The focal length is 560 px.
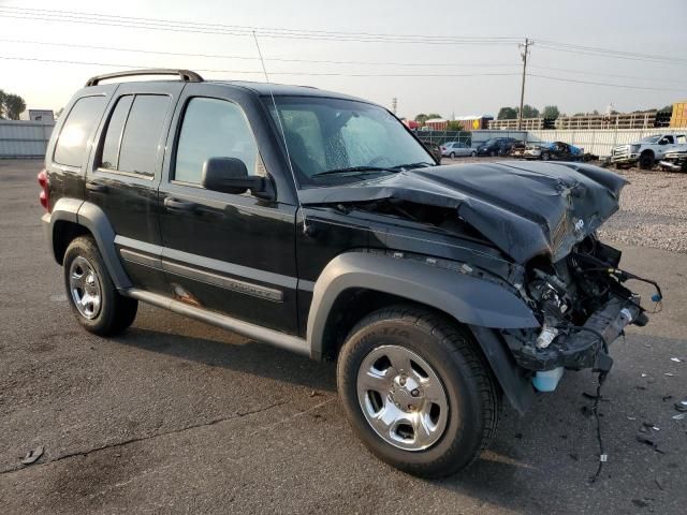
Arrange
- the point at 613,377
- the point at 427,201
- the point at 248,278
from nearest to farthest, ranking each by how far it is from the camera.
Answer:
1. the point at 427,201
2. the point at 248,278
3. the point at 613,377

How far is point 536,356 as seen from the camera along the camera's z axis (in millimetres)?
2521

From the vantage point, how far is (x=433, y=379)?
8.91 feet

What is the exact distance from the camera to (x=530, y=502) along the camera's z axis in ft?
8.81

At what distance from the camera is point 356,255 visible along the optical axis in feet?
9.48

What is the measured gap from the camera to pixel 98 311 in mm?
4582

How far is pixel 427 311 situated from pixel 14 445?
7.97 ft

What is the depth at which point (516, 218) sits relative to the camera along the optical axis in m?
2.67

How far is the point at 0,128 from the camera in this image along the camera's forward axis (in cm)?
3094

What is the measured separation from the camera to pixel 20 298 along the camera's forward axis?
5.73 metres

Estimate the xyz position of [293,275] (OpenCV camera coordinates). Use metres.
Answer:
(-0.29, 0.10, 3.20)

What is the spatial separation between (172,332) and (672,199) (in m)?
13.9

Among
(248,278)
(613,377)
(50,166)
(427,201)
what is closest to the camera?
(427,201)

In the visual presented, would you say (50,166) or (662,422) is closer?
(662,422)

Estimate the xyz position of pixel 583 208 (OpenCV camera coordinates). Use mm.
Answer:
(1436, -292, 3324)

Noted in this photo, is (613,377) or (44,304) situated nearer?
(613,377)

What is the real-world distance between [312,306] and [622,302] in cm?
198

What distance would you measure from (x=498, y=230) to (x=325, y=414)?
167cm

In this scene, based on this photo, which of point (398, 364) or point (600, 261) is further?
point (600, 261)

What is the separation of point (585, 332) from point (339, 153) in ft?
5.89

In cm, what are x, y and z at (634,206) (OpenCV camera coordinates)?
(680, -119, 1296)

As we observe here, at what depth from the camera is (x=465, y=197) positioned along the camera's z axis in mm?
2699

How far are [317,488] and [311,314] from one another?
2.93 ft
